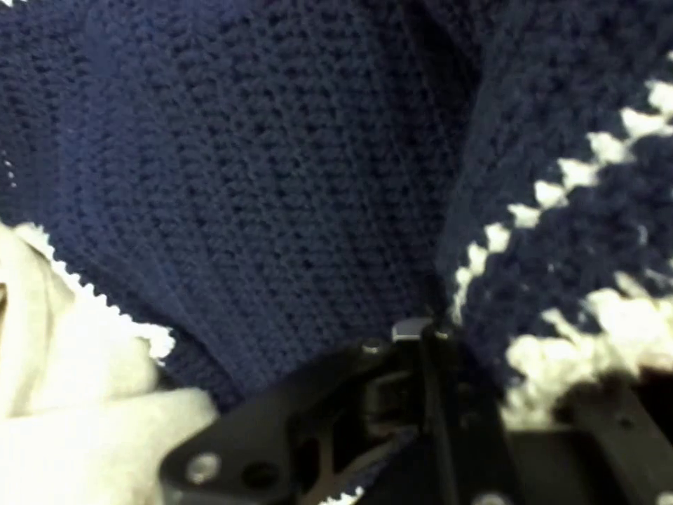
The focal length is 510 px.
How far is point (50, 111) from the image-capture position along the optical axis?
275 mm

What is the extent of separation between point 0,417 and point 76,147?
0.131 meters

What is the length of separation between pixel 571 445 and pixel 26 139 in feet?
0.991

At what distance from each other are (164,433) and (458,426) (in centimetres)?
19.8

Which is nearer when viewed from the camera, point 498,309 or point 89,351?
point 498,309

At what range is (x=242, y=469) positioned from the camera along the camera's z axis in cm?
8.4

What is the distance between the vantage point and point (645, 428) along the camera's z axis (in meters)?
0.084

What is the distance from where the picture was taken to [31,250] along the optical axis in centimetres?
29.3

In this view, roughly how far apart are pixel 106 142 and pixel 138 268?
0.063m

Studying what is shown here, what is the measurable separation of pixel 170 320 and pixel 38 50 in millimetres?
152

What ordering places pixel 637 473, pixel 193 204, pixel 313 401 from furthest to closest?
pixel 193 204 > pixel 313 401 > pixel 637 473

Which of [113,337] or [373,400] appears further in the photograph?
[113,337]

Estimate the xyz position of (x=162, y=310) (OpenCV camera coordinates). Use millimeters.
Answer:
(-90, 30, 271)

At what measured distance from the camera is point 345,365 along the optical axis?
112 mm

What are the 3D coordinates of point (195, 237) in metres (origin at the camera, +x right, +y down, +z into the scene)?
(-0.068, -0.007, 0.252)

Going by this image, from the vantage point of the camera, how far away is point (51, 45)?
265mm

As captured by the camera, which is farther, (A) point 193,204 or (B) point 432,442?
(A) point 193,204

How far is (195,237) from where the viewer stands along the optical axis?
25.3cm

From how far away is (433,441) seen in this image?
0.092m

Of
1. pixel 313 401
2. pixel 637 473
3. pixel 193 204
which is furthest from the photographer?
pixel 193 204

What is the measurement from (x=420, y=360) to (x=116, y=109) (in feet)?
0.675

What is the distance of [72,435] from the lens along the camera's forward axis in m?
0.236

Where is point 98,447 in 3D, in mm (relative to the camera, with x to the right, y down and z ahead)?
(-106, 87, 235)
